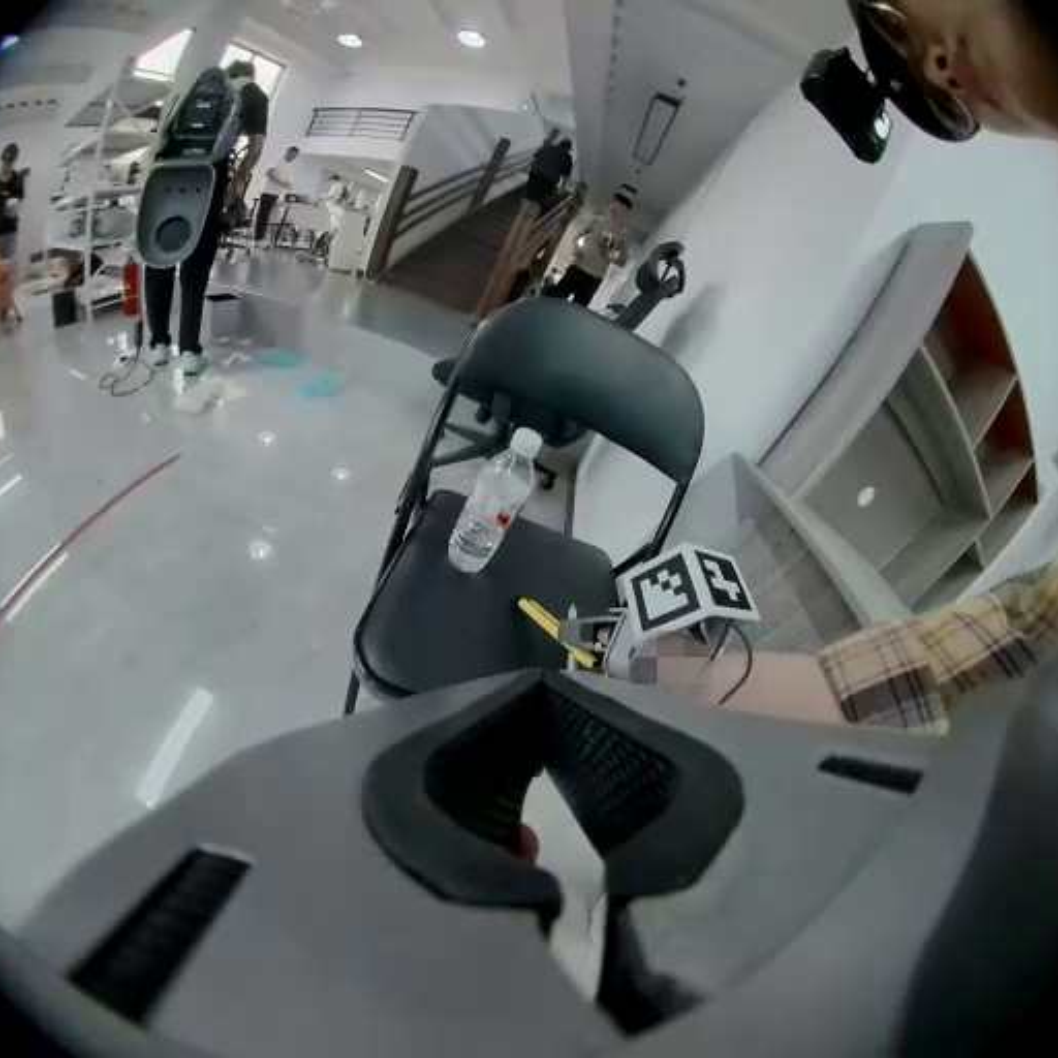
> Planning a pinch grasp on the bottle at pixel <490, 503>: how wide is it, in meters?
About 0.063 meters
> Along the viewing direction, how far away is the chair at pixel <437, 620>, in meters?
About 0.377 meters
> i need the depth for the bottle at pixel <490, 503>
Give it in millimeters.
About 370 millimeters
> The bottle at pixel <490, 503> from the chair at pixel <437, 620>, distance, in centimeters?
About 16.6 centimeters
